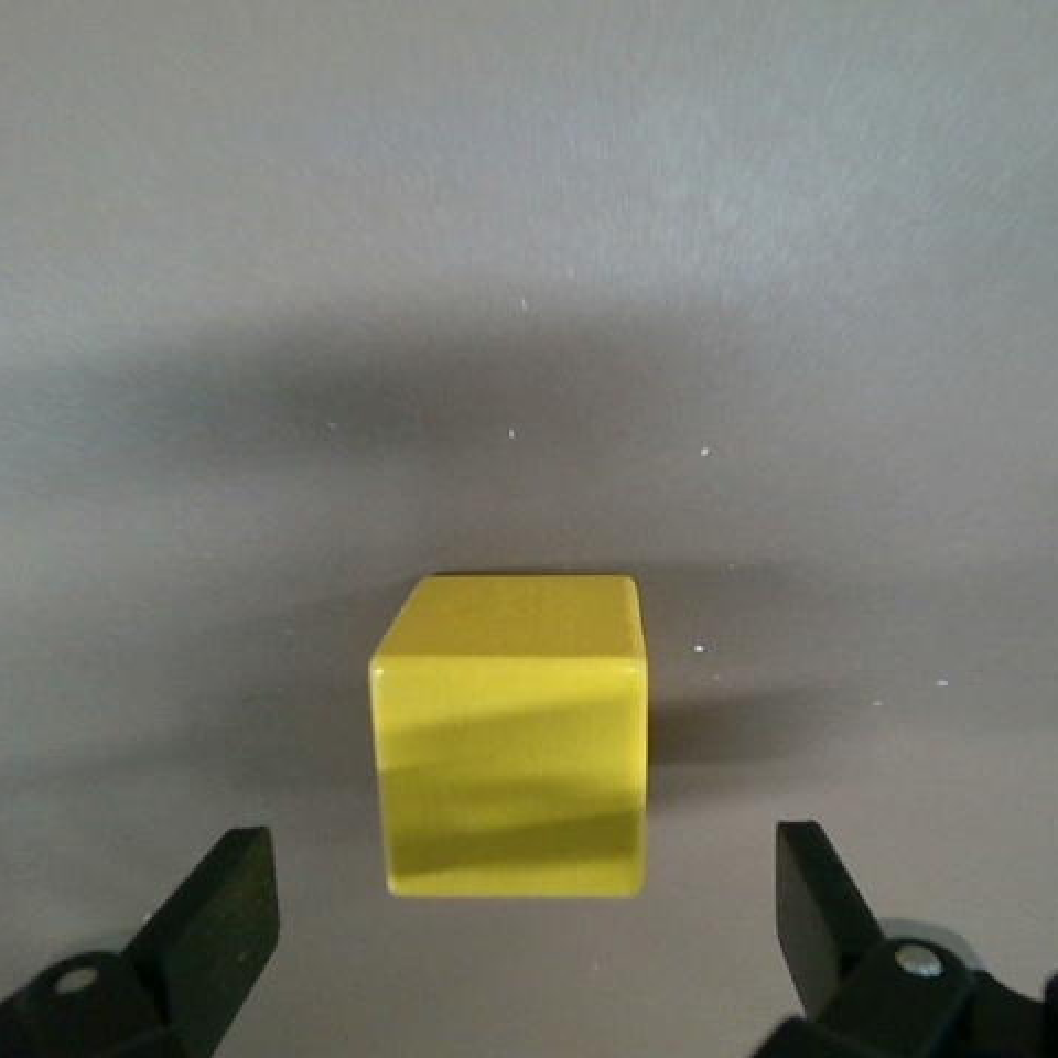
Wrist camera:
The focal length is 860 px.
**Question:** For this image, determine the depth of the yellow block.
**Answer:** Roughly 155 mm

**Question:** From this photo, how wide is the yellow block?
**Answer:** Roughly 50 mm

